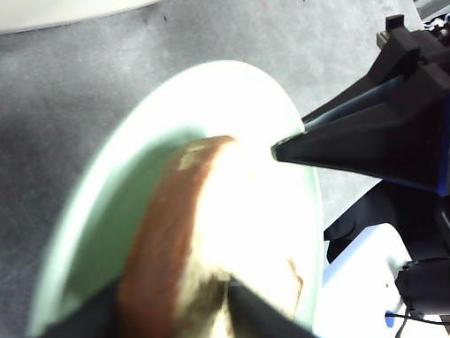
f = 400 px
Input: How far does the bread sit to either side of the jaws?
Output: 7 millimetres to the right
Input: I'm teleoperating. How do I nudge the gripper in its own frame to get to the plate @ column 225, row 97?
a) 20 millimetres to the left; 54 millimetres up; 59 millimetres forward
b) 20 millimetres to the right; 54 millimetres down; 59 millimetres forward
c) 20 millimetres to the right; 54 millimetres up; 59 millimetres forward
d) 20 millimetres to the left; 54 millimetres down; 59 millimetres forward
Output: c)
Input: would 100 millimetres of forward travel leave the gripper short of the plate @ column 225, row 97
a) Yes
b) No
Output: b)
